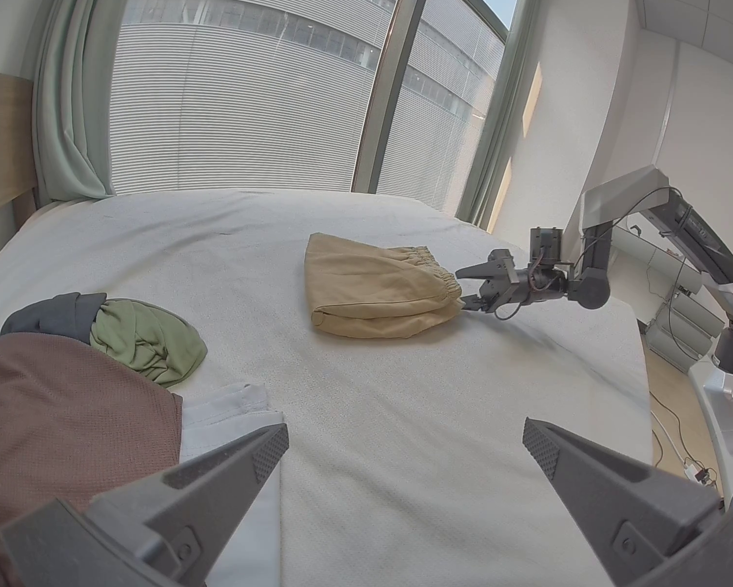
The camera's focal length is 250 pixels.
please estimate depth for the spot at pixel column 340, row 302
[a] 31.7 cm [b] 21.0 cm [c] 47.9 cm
a
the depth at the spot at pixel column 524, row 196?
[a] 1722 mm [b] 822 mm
a
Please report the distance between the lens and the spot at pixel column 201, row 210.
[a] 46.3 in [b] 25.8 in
b
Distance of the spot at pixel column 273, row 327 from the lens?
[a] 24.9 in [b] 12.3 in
b
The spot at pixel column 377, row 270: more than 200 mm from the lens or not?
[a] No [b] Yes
b
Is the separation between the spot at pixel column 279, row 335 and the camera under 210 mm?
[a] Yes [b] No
b
